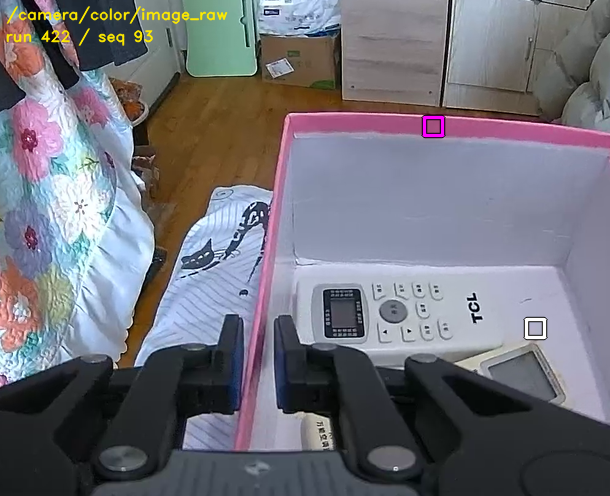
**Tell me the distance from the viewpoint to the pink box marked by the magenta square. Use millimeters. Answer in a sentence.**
The pink box marked by the magenta square appears at a camera distance of 230 mm.

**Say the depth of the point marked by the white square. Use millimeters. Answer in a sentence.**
The distance from the camera to the point marked by the white square comes out to 262 mm.

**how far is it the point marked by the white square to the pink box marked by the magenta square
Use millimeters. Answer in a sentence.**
Measured point to point, the point marked by the white square and the pink box marked by the magenta square are 142 mm apart.

